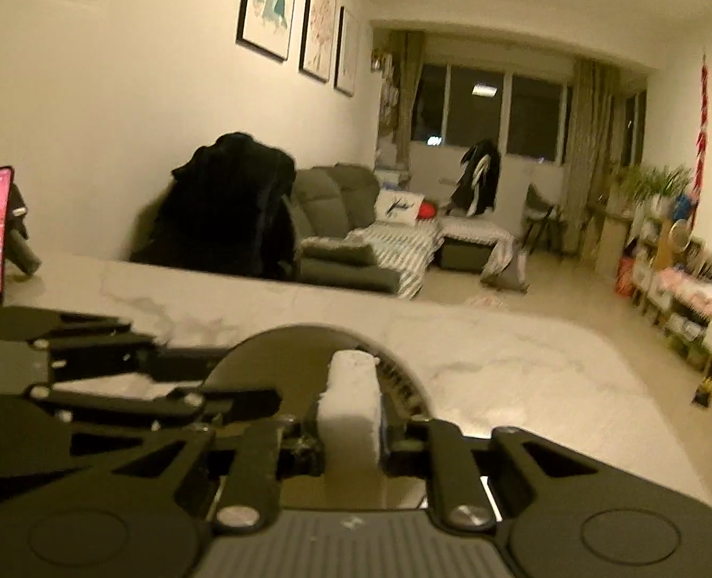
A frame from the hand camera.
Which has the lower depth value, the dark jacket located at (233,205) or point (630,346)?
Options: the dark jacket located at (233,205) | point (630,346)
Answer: the dark jacket located at (233,205)
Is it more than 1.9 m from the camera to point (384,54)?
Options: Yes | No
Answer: Yes
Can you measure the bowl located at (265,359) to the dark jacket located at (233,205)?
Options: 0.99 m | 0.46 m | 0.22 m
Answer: 0.99 m
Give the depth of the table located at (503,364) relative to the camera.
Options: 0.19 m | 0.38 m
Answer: 0.38 m
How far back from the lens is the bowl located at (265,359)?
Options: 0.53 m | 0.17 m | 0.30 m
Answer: 0.17 m
